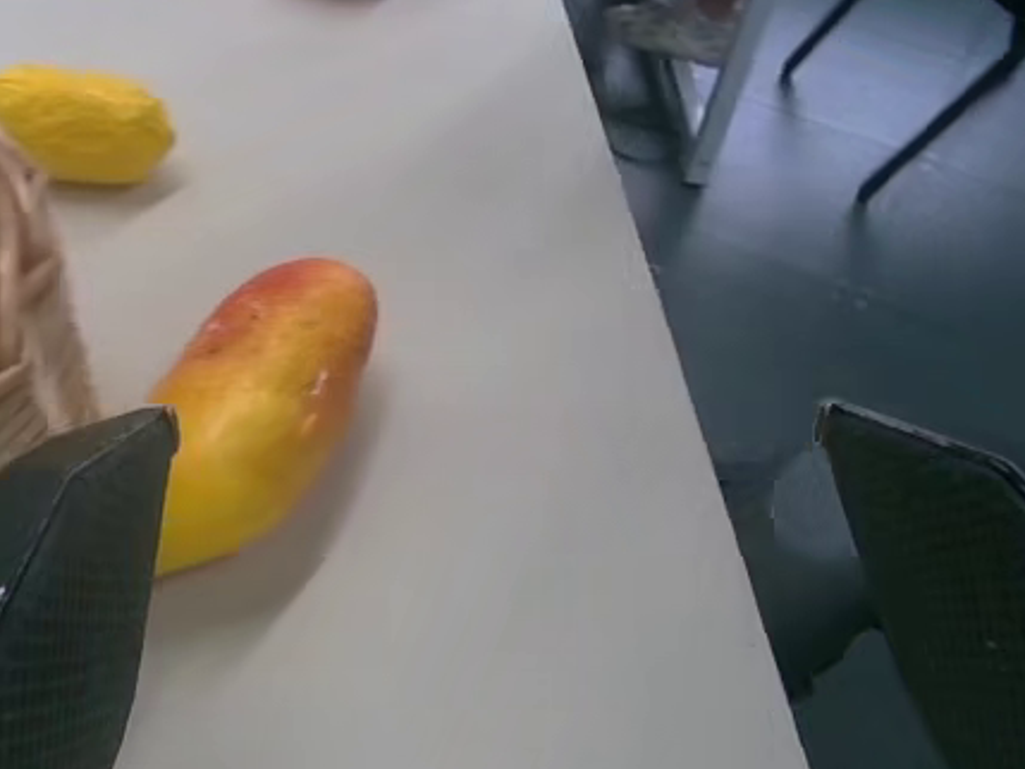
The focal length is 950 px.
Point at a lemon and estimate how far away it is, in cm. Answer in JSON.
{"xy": [96, 127], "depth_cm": 37.2}
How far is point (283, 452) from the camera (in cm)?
24.9
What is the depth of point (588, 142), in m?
0.436
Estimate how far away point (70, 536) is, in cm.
7.2
